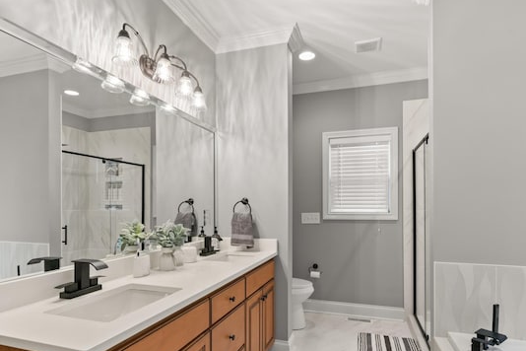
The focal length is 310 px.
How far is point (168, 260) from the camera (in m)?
1.82
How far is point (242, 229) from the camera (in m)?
2.51
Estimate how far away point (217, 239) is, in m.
2.55
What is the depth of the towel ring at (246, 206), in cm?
263.9
